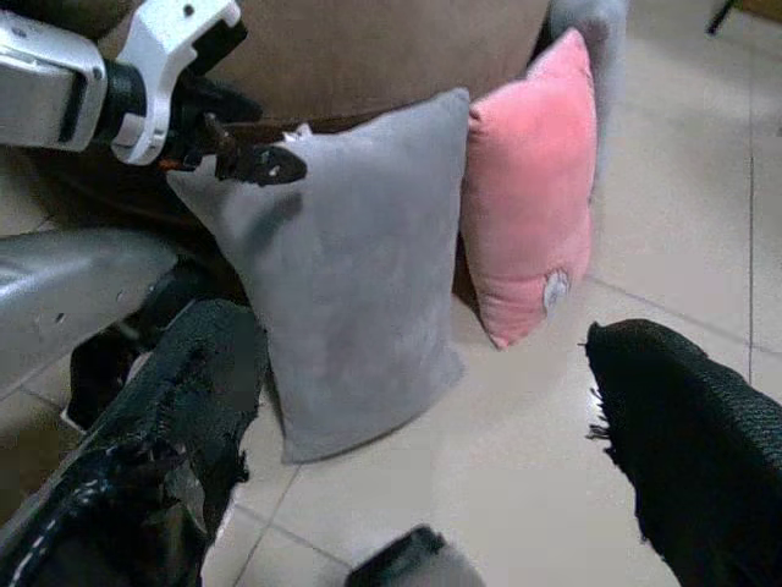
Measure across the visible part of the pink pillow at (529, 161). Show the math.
Physical span ≈ 37.8 cm
Edges: (520, 339), (534, 65)
Apparent span = √((534 − 520)² + (339 − 65)²) = 274 px
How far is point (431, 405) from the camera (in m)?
0.69
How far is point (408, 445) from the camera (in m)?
0.67
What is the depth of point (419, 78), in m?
0.50
